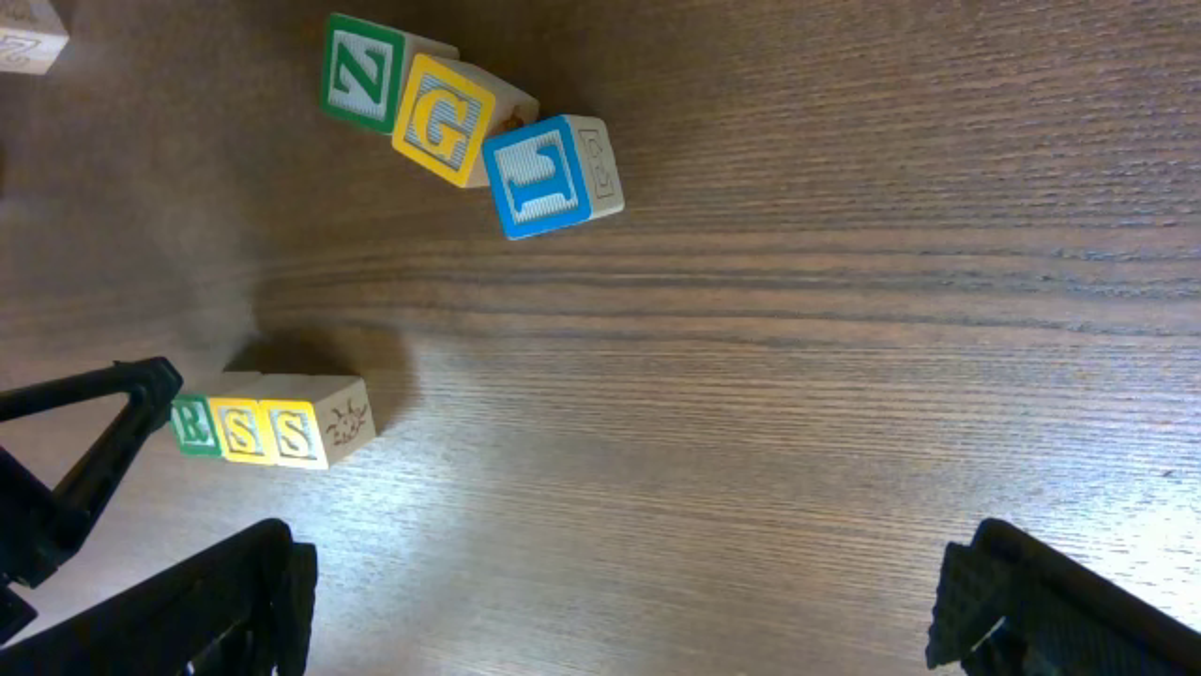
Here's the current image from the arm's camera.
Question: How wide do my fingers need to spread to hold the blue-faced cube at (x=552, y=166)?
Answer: 4 centimetres.

